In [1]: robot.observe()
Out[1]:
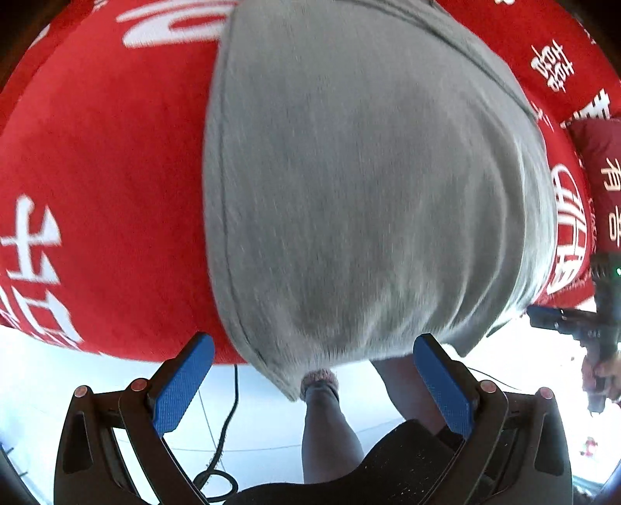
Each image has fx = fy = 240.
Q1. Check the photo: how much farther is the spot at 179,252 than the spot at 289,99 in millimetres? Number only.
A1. 35

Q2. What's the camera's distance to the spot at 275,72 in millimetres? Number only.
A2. 99

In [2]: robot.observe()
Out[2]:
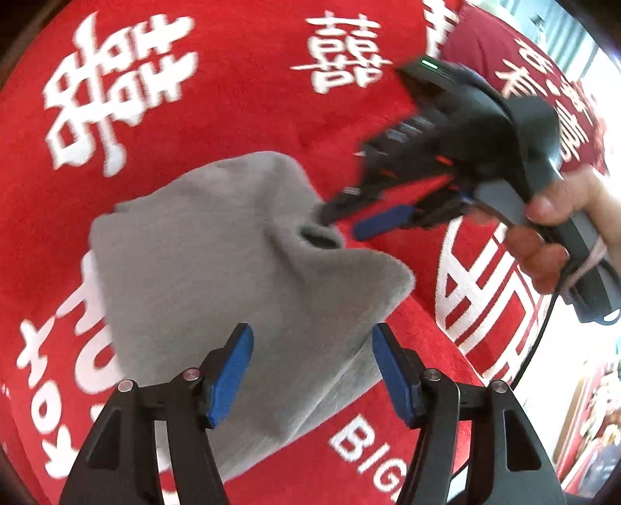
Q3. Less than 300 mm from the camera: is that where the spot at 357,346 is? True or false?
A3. true

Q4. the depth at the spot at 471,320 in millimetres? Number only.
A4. 256

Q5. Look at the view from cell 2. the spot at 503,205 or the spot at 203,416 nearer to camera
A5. spot at 203,416

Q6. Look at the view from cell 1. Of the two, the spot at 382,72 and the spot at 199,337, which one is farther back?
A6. spot at 382,72

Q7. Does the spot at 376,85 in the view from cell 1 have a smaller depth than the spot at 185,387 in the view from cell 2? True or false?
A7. false

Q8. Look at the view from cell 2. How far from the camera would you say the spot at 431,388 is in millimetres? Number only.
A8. 65

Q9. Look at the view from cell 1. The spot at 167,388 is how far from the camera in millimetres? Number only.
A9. 65

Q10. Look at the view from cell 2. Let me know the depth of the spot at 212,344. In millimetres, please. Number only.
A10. 165

